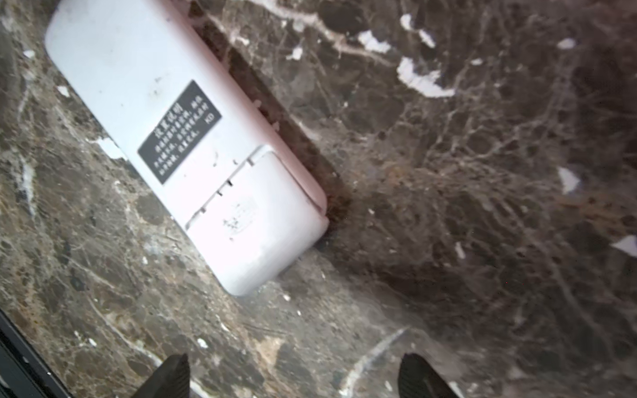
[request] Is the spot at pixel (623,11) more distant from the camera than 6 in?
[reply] no
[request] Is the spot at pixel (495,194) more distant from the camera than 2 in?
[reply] yes
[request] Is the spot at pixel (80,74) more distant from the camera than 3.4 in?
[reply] yes
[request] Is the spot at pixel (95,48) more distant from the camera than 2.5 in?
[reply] yes
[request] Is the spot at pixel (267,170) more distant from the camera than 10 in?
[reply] no
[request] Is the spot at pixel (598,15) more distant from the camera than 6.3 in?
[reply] no
